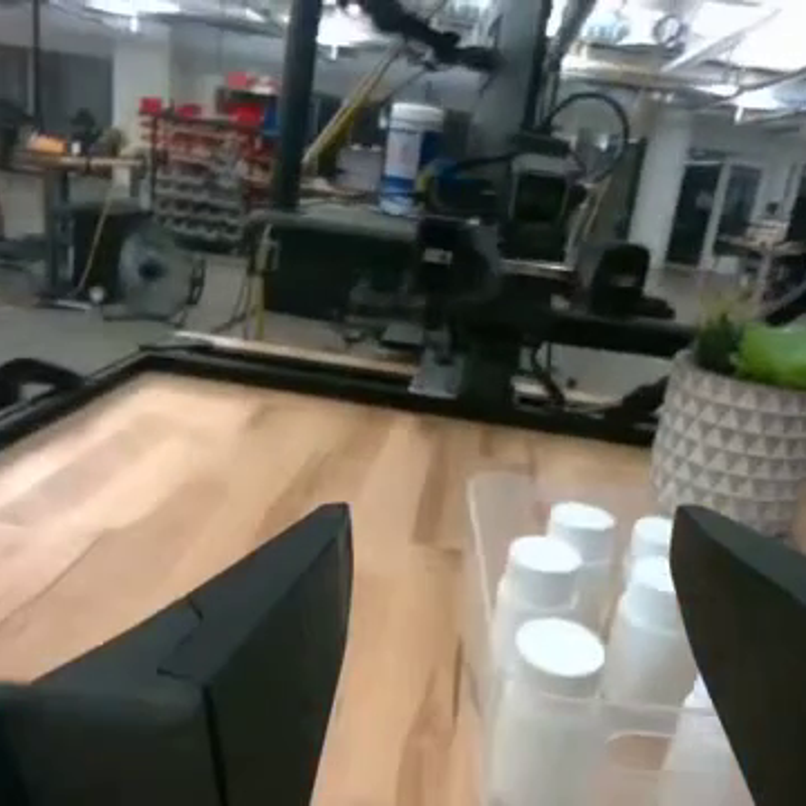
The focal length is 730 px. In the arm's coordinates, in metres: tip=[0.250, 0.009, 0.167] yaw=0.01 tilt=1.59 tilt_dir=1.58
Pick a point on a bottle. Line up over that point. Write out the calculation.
Bottle: pixel (650, 672)
Going straight down, the gripper lands: below the image
Error right in the image ~ 0.111 m
Error up in the image ~ 0.190 m
Image right, in the arm's axes = (cos(yaw), sin(yaw)) = (cos(0.01), sin(0.01)) = (1.000, 0.010)
Image up, in the arm's axes = (-sin(yaw), cos(yaw)) = (-0.010, 1.000)
Move = error right * image right + error up * image up = 0.111 * (1.000, 0.010) + 0.190 * (-0.010, 1.000) = (0.109, 0.191) m
Target = tip + move = (0.250, 0.009) + (0.109, 0.191) = (0.359, 0.200) m
Length of the move = sqrt(0.109**2 + 0.191**2) = 0.220 m
Lined up already (within 0.02 m)? 0.220 >= 0.02, so no
